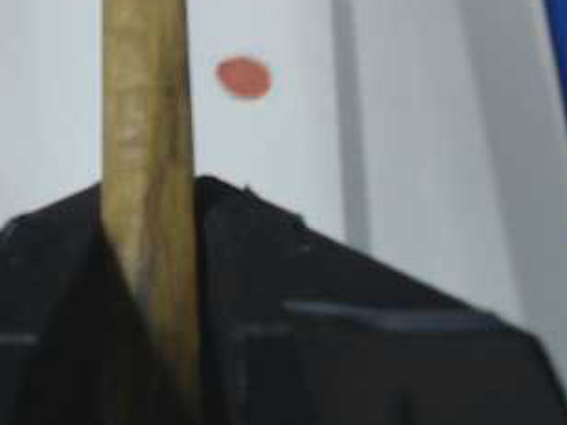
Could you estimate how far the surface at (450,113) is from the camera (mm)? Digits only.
393

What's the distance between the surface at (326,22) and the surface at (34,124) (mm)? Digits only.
98

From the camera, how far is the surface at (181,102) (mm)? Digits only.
129

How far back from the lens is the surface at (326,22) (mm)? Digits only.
381

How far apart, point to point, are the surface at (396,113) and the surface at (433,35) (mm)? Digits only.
35

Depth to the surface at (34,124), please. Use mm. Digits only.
358

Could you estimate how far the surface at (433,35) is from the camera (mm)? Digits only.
405

